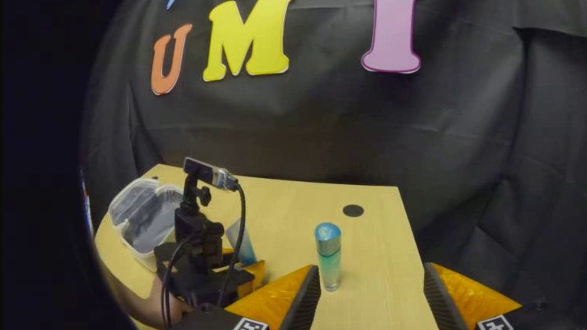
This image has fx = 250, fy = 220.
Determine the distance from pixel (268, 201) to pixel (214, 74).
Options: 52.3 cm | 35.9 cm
52.3 cm
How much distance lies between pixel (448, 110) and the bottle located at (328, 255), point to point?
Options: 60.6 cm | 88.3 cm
60.6 cm
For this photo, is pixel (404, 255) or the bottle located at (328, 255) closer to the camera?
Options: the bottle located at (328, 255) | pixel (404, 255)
the bottle located at (328, 255)
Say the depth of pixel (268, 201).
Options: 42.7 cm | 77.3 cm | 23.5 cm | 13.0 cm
77.3 cm
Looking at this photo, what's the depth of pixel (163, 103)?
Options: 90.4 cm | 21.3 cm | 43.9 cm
90.4 cm
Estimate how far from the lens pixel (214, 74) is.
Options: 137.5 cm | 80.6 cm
80.6 cm
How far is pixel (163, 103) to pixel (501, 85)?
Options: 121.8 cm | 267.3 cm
121.8 cm
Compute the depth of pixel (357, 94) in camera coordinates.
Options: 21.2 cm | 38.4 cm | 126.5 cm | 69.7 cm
69.7 cm
